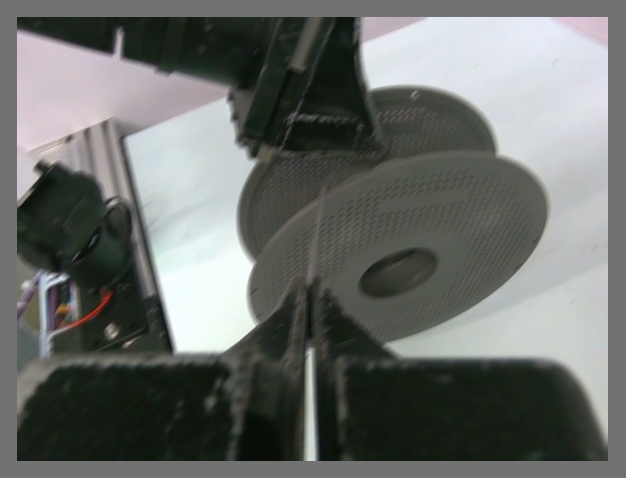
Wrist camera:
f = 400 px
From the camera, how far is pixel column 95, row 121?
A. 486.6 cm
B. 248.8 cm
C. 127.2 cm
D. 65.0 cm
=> D.
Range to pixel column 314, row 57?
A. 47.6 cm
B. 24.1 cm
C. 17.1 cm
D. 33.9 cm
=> C.
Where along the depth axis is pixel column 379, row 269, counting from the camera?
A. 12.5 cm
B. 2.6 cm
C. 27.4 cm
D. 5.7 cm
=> C.
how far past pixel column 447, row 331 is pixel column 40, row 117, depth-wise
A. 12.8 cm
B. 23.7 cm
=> B.
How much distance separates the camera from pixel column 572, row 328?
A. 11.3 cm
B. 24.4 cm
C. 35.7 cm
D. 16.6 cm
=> C.
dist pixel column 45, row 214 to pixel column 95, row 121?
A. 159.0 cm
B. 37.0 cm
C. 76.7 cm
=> B.
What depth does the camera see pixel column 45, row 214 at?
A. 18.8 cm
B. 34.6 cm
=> B.
